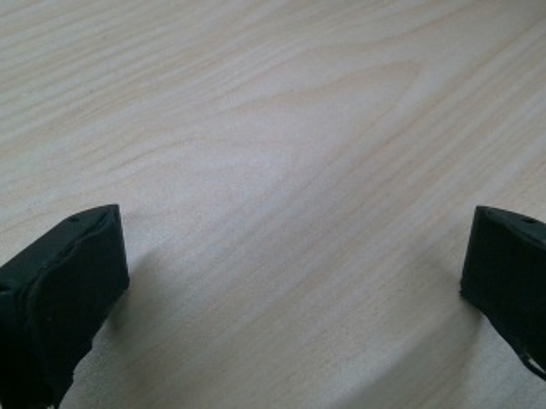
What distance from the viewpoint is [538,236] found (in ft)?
0.24

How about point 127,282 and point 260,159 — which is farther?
point 260,159

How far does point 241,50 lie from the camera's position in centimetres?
13.7

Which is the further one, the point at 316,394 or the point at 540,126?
the point at 540,126

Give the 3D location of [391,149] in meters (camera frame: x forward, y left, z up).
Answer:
(0.118, -0.037, 0.018)

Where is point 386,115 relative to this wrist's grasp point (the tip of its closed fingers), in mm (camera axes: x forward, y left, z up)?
(11, -31, 37)

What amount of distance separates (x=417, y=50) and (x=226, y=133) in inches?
3.12

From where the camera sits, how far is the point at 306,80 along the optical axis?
130 mm

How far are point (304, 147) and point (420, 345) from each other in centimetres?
6.4

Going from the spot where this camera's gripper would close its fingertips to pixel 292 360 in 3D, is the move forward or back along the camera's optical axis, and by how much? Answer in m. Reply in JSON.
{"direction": "back", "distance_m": 0.024}

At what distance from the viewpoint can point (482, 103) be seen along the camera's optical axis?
12.8cm

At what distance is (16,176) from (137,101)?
4.4 centimetres

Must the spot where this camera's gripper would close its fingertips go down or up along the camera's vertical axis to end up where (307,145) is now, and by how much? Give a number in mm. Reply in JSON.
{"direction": "up", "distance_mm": 26}

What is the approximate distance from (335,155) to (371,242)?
0.098 feet

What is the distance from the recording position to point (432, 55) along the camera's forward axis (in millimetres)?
137

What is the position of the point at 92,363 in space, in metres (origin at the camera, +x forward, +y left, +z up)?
(0.088, 0.044, -0.039)

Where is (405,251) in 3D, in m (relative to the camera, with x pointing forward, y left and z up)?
(0.103, -0.036, -0.013)

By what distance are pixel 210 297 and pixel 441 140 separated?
0.09 m

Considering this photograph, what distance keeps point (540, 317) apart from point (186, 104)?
0.11 metres

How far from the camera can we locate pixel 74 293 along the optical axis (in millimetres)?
65

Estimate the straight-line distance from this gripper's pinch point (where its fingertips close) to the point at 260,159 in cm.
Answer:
2.4

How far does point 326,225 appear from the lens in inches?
4.16

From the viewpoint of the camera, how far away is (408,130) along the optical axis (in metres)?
0.12

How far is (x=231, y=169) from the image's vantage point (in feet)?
0.37

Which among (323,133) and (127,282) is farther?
(323,133)
